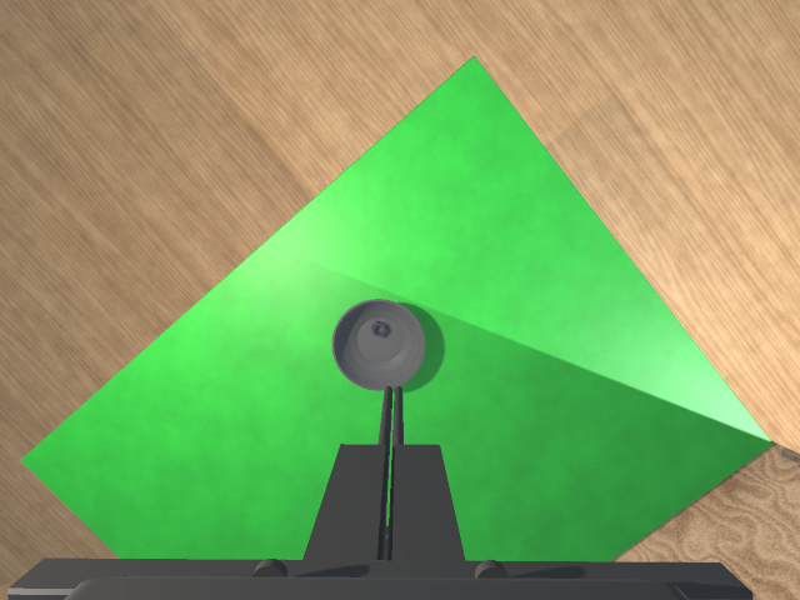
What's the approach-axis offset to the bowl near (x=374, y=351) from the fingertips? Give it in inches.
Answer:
For the fingertips to be even with the bowl near (x=374, y=351), the arm must advance 11.8 inches.
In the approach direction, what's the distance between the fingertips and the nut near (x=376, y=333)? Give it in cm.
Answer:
The forward distance from the fingertips along the tool axis to the nut near (x=376, y=333) is 29.3 centimeters.
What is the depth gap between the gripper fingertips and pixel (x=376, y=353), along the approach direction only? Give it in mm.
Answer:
Pixel (x=376, y=353) lies ahead of the gripper tips, along the gripper axis, by 300 millimeters.
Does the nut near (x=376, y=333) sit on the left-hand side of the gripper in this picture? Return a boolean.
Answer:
true
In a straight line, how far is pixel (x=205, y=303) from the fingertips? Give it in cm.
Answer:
The distance separating pixel (x=205, y=303) from the fingertips is 41.2 centimeters.
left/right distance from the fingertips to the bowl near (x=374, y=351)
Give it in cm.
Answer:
The off-center distance of the bowl near (x=374, y=351) from the gripper centerline is 3.4 centimeters to the left.
